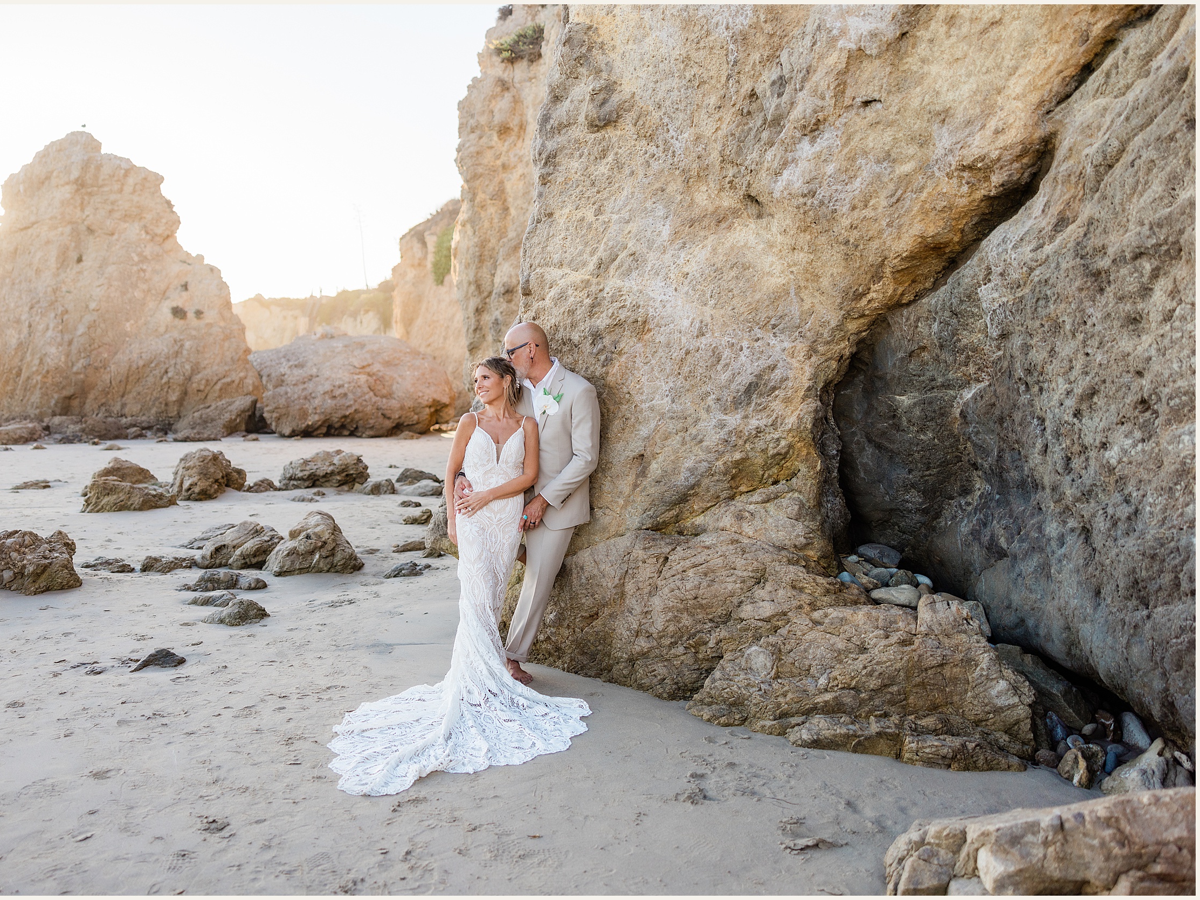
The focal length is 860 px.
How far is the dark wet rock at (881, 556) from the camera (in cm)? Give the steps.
Edge pixels: (858, 546), (898, 564)
Physical size ~ 24.7 cm
Apparent size = sqrt((898 - 858)**2 + (564 - 546)**2) = 44 px
Depth = focal length * physical size / apparent size = 860 * 24.7 / 44 = 482.8 cm
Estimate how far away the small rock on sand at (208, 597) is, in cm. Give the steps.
Edge pixels: (189, 599), (235, 599)
Physical size ~ 32.2 cm
Apparent size = 235 - 189 = 46 px
Depth = focal length * physical size / apparent size = 860 * 32.2 / 46 = 602.0 cm
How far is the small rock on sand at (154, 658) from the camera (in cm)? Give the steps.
Edge pixels: (130, 669), (185, 662)
Physical size ~ 30.3 cm
Apparent size = sqrt((185 - 130)**2 + (669 - 662)**2) = 55 px
Depth = focal length * physical size / apparent size = 860 * 30.3 / 55 = 473.8 cm
